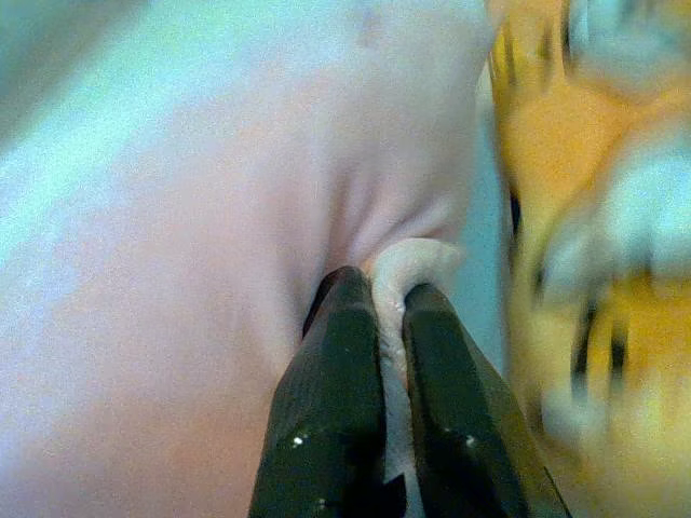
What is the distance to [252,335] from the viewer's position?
0.08m

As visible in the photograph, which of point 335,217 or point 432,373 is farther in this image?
point 335,217

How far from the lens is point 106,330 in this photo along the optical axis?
3.30 inches

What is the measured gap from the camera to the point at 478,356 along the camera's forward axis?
0.07 meters

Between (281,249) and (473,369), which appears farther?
(281,249)

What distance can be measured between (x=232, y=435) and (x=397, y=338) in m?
0.03

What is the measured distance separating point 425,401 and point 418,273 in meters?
0.03

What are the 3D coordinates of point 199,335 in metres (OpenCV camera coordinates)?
(-0.028, 0.015, 0.084)

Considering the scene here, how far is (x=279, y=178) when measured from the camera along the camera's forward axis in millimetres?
101

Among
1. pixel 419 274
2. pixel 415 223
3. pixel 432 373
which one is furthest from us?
pixel 415 223

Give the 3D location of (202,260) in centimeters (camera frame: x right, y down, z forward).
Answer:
(-3.0, 0.1, 9.1)

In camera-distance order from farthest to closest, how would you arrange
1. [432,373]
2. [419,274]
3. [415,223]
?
[415,223] → [419,274] → [432,373]

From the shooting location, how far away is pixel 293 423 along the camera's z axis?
6.1cm

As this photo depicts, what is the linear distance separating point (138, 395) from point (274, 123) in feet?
0.22

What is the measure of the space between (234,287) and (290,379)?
28 mm

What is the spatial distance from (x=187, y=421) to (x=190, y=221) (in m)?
0.04

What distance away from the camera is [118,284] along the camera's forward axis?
0.09m

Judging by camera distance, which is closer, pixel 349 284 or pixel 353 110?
pixel 349 284

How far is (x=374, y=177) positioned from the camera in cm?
10.8

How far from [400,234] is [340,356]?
0.05m

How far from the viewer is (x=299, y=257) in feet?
0.31

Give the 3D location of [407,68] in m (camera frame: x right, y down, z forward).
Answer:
(0.018, -0.056, 0.130)

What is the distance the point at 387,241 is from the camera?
10.4cm
